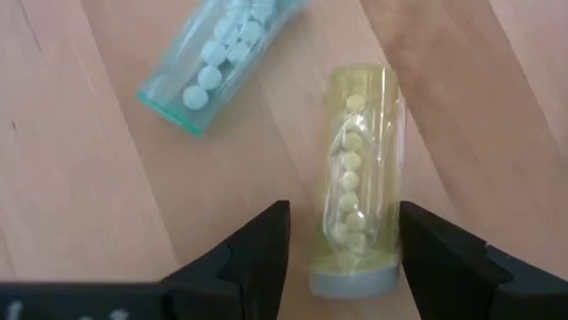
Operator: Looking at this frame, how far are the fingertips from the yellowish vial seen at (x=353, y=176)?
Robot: 1.5 centimeters.
